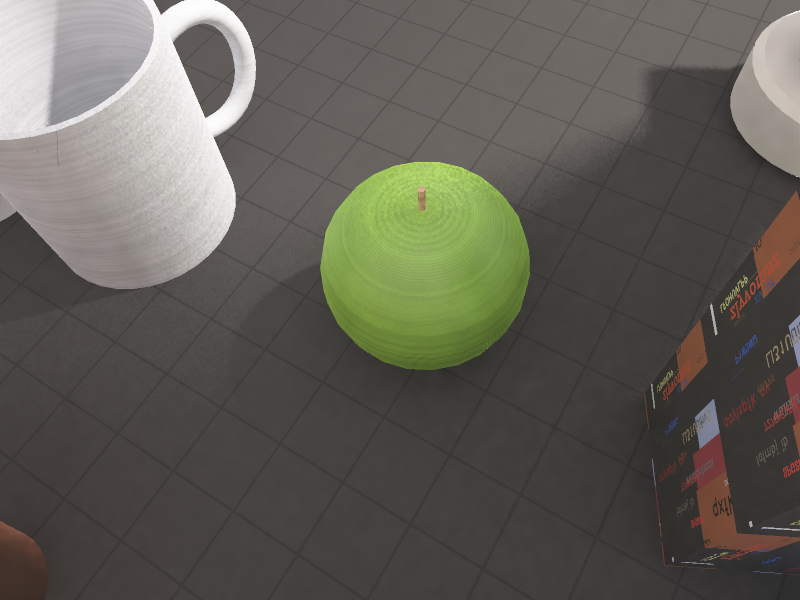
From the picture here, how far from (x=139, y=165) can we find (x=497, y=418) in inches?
6.75

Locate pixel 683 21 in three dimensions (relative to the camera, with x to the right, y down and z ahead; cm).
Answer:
(16.2, -16.0, 37.2)

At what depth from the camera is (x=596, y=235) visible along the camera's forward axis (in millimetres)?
304

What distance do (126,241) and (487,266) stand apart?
0.506 ft

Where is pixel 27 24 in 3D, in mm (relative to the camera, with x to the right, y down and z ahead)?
(-155, -115, 270)

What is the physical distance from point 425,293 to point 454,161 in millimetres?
133

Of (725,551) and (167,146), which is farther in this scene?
(167,146)

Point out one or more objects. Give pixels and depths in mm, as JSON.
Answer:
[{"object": "mug", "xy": [127, 154], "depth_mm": 240}]

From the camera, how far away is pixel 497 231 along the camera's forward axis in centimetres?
22.6

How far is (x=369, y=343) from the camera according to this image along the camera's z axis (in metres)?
0.238

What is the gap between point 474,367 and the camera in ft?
0.901

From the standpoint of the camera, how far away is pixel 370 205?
23.0 centimetres

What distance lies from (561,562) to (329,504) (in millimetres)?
88

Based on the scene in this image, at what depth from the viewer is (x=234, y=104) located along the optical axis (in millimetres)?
316

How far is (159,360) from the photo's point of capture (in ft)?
0.933

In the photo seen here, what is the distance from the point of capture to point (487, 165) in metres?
0.328

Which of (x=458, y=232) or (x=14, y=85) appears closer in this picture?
(x=458, y=232)

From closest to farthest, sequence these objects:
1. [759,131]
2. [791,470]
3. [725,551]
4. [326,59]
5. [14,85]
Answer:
1. [791,470]
2. [725,551]
3. [14,85]
4. [759,131]
5. [326,59]
